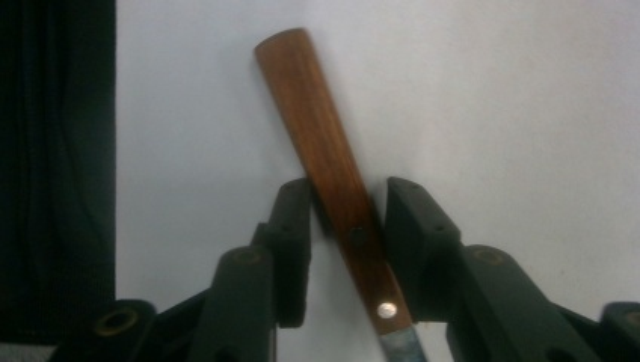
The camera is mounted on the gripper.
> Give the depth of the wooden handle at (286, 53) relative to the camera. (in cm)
Approximately 9.2 cm.
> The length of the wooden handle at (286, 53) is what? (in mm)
Approximately 92 mm.
